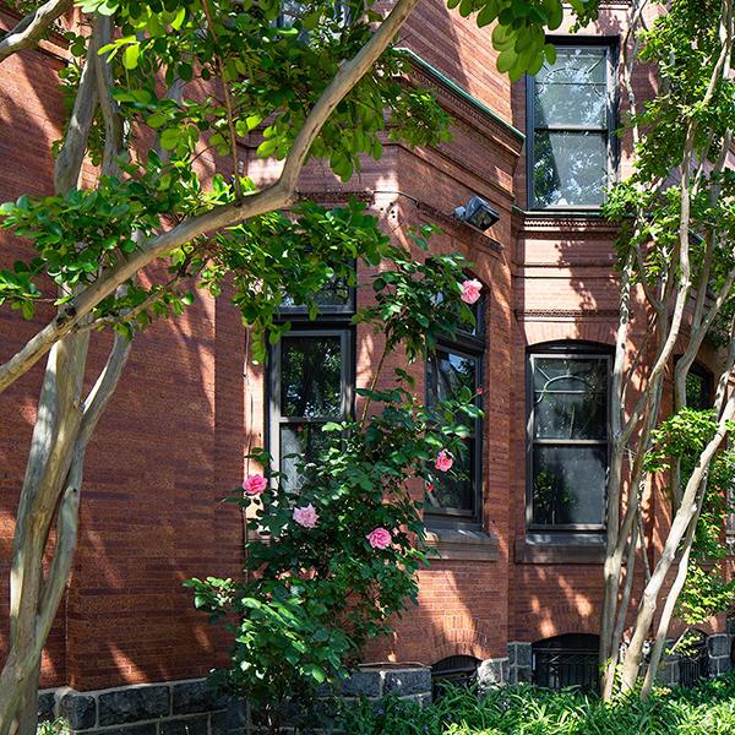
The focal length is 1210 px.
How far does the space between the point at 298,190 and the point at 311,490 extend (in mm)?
3005

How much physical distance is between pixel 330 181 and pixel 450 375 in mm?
2239

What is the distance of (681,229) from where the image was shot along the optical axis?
1106 centimetres

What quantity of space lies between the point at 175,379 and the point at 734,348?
20.2ft

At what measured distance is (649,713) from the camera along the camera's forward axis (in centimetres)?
981

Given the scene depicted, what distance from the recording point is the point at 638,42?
12.9 m

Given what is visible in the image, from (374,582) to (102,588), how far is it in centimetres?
196

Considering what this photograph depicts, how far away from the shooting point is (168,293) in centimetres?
602

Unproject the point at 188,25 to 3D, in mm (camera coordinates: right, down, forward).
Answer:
(-825, -1575, 5547)

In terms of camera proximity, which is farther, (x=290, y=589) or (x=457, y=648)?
(x=457, y=648)

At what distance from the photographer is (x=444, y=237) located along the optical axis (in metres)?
11.1

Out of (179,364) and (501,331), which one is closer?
(179,364)

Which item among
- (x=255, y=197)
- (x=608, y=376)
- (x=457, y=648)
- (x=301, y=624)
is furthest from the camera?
(x=608, y=376)

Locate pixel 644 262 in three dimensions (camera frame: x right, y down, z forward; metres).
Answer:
(2.96, -1.12, 12.88)

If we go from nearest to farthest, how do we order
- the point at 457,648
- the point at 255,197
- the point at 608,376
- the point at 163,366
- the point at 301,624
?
the point at 255,197
the point at 301,624
the point at 163,366
the point at 457,648
the point at 608,376

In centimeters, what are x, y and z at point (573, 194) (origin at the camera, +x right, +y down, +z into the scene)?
(230, -193, 1346)

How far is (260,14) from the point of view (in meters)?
6.32

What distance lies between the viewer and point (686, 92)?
11281 mm

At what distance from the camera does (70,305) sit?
16.7 ft

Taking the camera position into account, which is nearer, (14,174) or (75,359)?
(75,359)

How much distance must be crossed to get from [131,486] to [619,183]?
20.4 feet

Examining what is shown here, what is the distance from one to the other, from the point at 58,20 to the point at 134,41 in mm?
3490

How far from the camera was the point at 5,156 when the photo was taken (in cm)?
801
